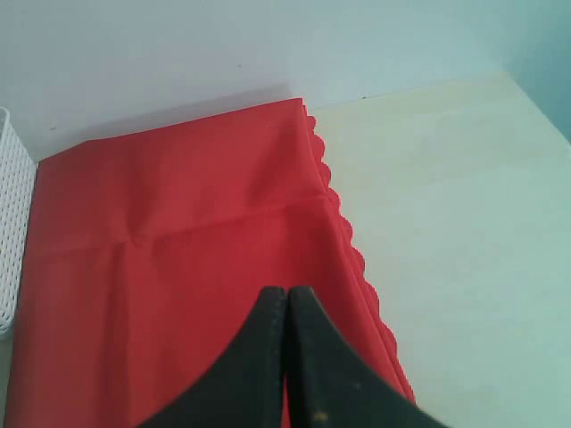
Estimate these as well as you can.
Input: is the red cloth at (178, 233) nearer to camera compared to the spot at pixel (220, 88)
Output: yes
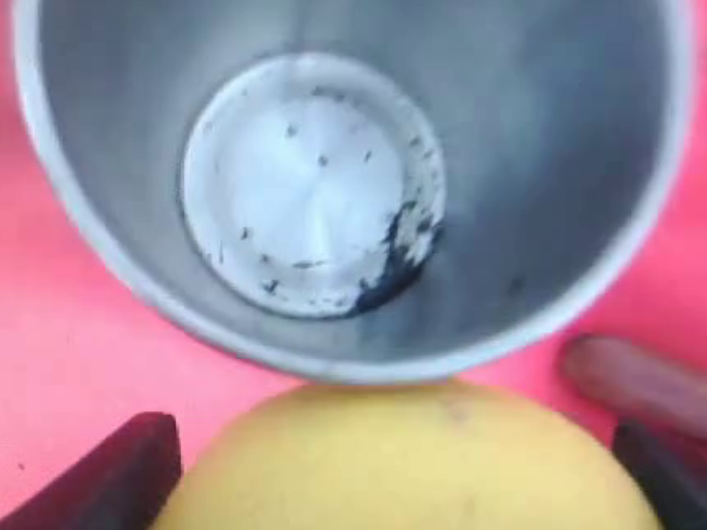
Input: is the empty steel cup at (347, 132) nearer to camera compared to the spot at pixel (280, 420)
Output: no
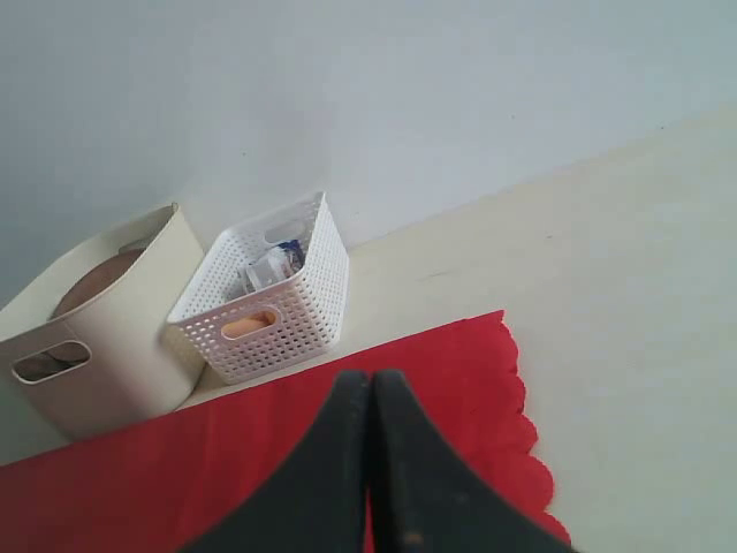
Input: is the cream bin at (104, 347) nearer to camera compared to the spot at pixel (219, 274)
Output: yes
